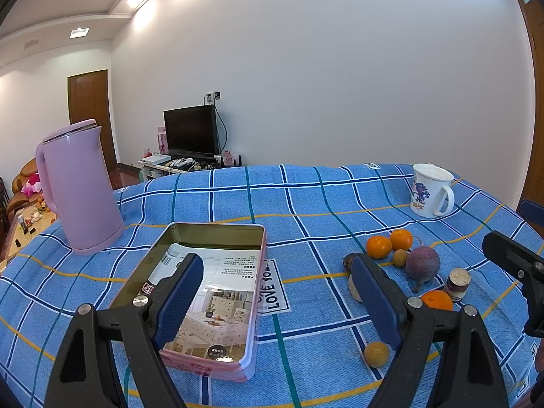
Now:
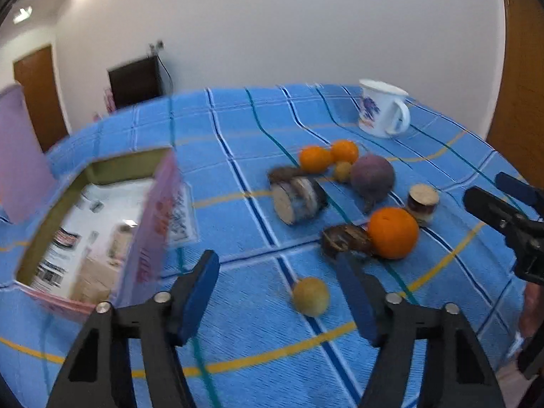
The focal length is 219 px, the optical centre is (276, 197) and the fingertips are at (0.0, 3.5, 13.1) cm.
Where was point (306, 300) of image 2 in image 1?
[374, 357]
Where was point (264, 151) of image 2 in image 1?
[334, 233]
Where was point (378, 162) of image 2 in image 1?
[428, 253]
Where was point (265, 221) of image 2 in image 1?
[342, 298]
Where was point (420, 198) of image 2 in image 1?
[457, 281]
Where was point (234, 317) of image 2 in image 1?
[321, 368]
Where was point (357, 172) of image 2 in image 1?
[411, 261]
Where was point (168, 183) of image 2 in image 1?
[262, 259]
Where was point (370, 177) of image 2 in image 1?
[421, 266]
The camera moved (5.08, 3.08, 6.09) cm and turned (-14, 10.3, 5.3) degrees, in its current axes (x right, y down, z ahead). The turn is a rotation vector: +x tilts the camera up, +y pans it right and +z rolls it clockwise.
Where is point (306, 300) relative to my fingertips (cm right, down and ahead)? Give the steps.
Same point in image 1: (374, 357)
Lens distortion: too large to triangulate
Depth by eye: about 12.5 cm
Right of the camera: about 1.9 cm
Down from the camera: about 6.5 cm
Offset = (right, down, depth) - fingertips = (1.9, 6.5, 12.5) - (0.0, 3.5, 13.1) = (1.9, 3.0, -0.6) cm
Would the fingertips close on that exact spot? no
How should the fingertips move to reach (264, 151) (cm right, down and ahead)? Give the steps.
Same point in image 1: (334, 233)
Lens distortion: too large to triangulate
Depth by eye: about 30.4 cm
Right of the camera = (x - centre x) * depth / focal length = (264 - 276) * 30.4 / 219 = -1.7 cm
Down from the camera = (y - centre y) * depth / focal length = (151 - 197) * 30.4 / 219 = -6.4 cm
Offset = (right, down, depth) - fingertips = (-1.7, -6.4, 30.4) - (0.0, 3.5, 13.1) = (-1.7, -9.9, 17.3) cm
Would the fingertips close on that exact spot? no
